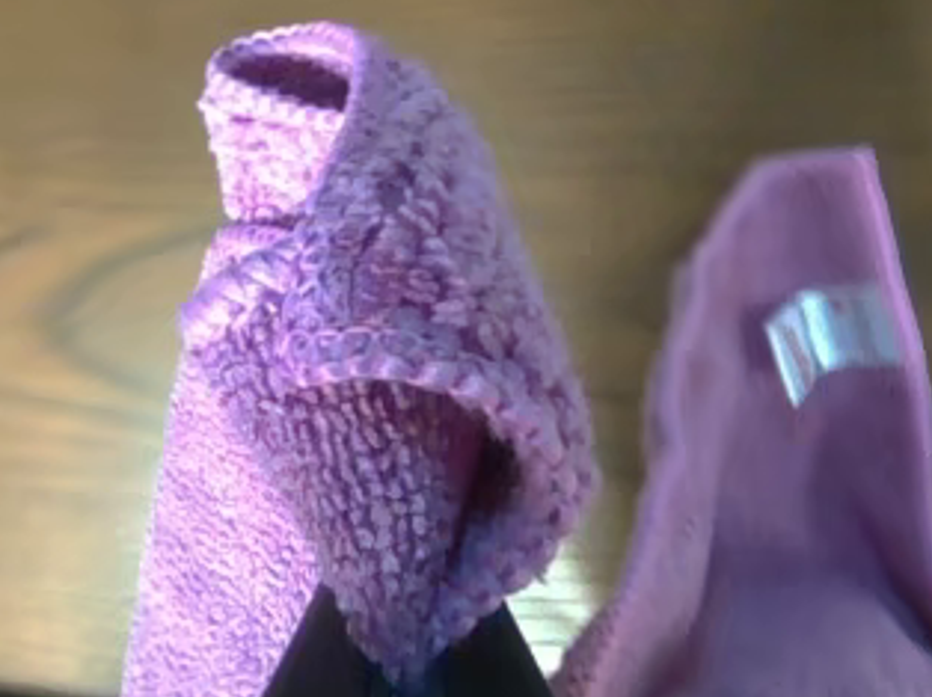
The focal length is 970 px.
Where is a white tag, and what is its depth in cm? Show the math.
Location: (832, 324)
Endpoints: (776, 357), (889, 313)
Size in the image = sqrt((889 - 776)**2 + (357 - 313)**2) = 121 px
Physical size ~ 3.7 cm
Depth = focal length * physical size / size in the image = 970 * 3.7 / 121 = 29.7 cm
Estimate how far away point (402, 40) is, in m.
0.356
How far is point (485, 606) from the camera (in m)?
0.076
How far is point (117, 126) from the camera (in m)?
0.389
